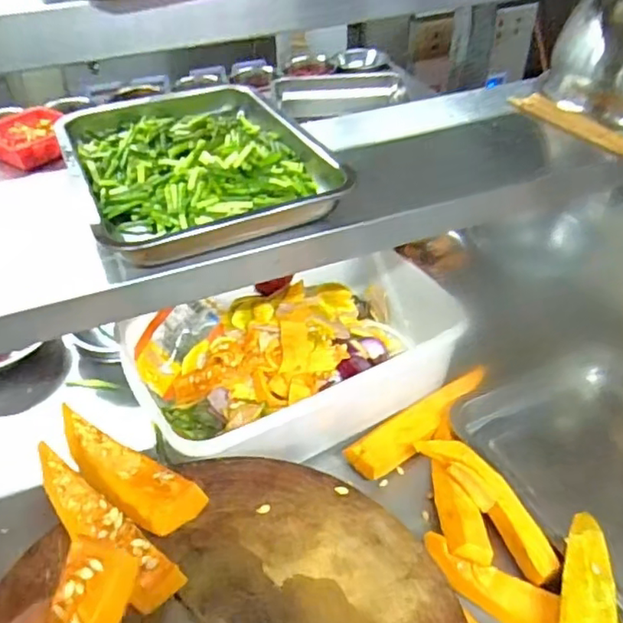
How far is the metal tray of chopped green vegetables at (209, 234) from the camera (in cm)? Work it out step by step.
Edges: (90, 229), (335, 158)
Actual size ≈ 29.0 cm
Size in pixels = √((335 - 90)² + (229 - 158)²) = 255 px
Focal length ≈ 610 px
Distance from the camera = focal length · actual size / size in pixels = 610 · 29.0 / 255 = 69.4 cm
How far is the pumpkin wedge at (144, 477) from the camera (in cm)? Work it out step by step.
Edges: (62, 414), (208, 503)
Actual size ≈ 15.6 cm
Size in pixels = √((208 - 62)² + (503 - 414)²) = 171 px
Distance from the camera = focal length · actual size / size in pixels = 610 · 15.6 / 171 = 55.6 cm
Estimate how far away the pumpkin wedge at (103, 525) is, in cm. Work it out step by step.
Edges: (38, 447), (179, 589)
Actual size ≈ 16.8 cm
Size in pixels = √((179 - 38)² + (589 - 447)²) = 200 px
Distance from the camera = focal length · actual size / size in pixels = 610 · 16.8 / 200 = 51.2 cm
